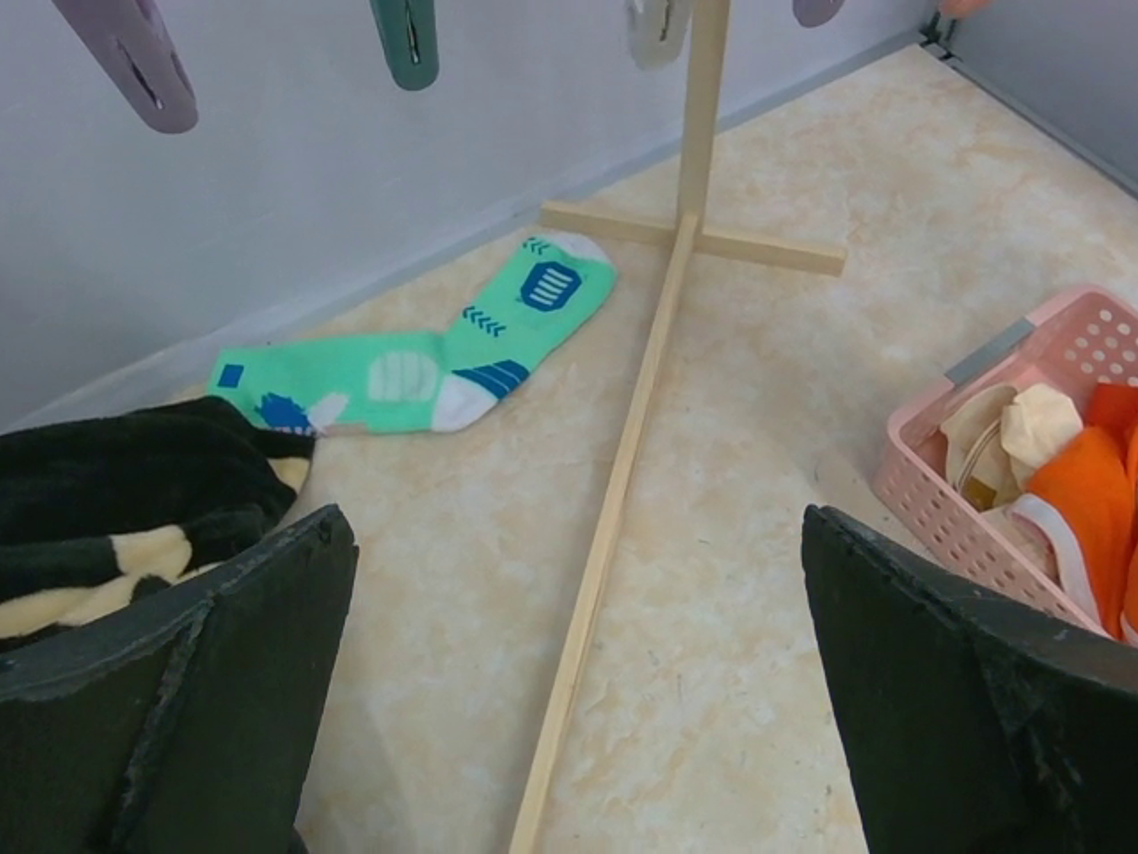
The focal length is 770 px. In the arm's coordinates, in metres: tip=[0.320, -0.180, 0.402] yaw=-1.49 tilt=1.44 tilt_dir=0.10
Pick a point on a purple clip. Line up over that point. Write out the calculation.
Purple clip: at (132, 61)
Spot straight below the gripper: (631, 795)
Error right in the image ≈ -0.107 m
Error up in the image ≈ 0.112 m
Image right, in the arm's axes = (cos(yaw), sin(yaw)) = (cos(-1.49), sin(-1.49)) = (0.081, -0.997)
Image up, in the arm's axes = (-sin(yaw), cos(yaw)) = (0.997, 0.081)
Move = error right * image right + error up * image up = -0.107 * (0.081, -0.997) + 0.112 * (0.997, 0.081) = (0.103, 0.116) m
Target = tip + move = (0.320, -0.180) + (0.103, 0.116) = (0.423, -0.064) m
Distance to move = sqrt(0.103^2 + 0.116^2) = 0.155 m
Lined up before the move (within 0.02 m)? 0.155 >= 0.02, so no
